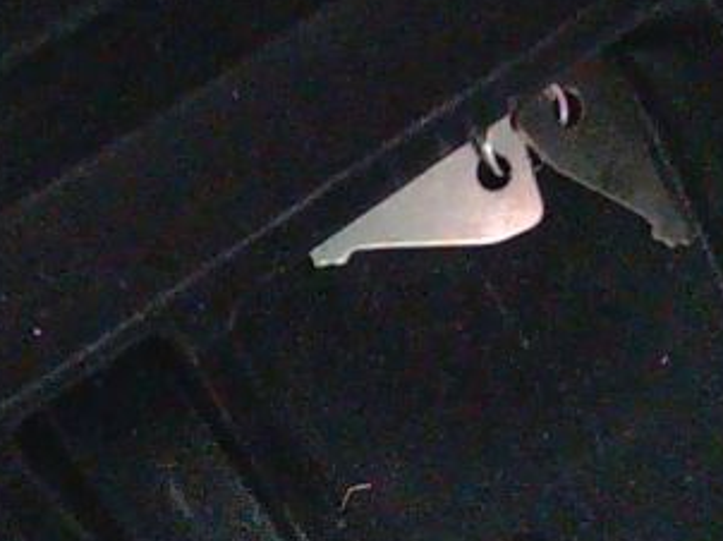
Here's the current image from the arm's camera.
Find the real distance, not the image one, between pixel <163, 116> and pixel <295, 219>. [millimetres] Around 21 millimetres
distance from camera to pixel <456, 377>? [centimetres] Around 13.2 centimetres
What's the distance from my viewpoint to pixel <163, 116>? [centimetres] Around 10.6 centimetres
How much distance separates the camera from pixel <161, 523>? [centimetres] Around 11.4 centimetres
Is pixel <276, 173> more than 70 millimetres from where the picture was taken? Yes
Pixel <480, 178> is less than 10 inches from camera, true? Yes
